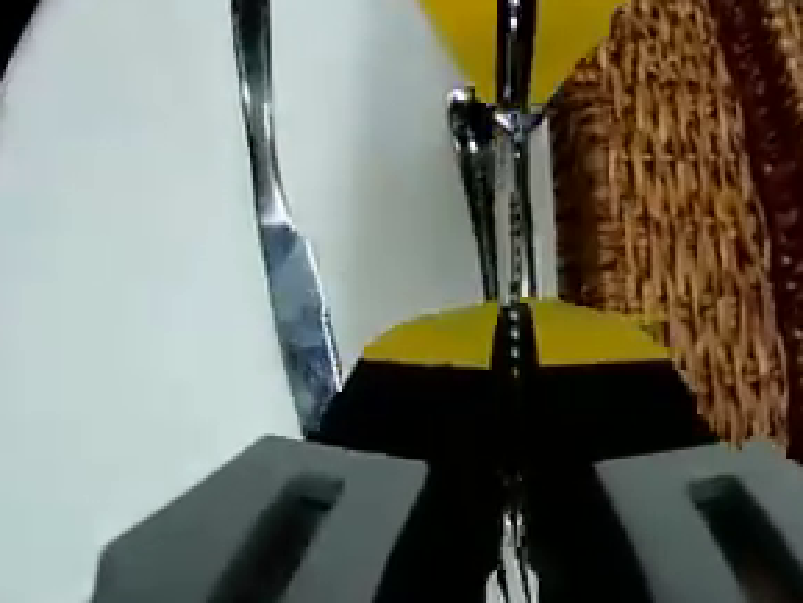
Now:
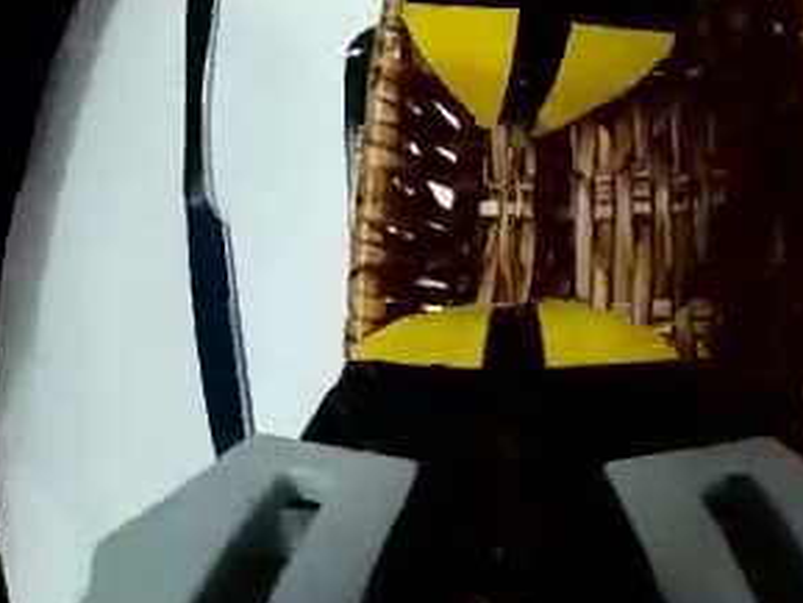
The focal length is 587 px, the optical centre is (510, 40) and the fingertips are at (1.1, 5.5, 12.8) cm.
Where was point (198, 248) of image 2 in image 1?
[278, 261]
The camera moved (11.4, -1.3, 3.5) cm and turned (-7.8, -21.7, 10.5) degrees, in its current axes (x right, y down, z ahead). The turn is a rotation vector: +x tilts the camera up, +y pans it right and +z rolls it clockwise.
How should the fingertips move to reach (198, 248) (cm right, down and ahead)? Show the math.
In image 1: (278, 261)
Lens distortion: too large to triangulate
Estimated depth ≈ 17.2 cm
Right of the camera ≈ -10.7 cm
Down from the camera ≈ 7.2 cm
Offset = (right, down, depth) - fingertips = (-10.7, 7.2, 17.2) - (1.1, 5.5, 12.8) = (-11.8, 1.7, 4.4) cm
Is that point where the fingertips would close? no
